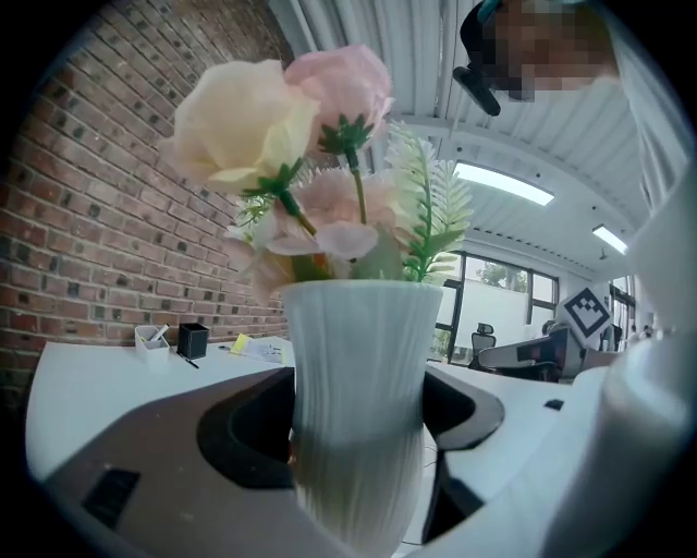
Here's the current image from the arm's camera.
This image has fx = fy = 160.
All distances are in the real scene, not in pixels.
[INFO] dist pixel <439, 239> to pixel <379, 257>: 4.0 centimetres
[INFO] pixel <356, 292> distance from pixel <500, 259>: 393.6 centimetres
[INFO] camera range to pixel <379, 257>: 7.4 centimetres
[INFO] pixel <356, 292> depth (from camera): 6.2 centimetres
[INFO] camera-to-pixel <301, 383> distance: 7.4 centimetres
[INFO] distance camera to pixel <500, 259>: 259.1 centimetres
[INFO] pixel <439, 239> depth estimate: 8.5 centimetres
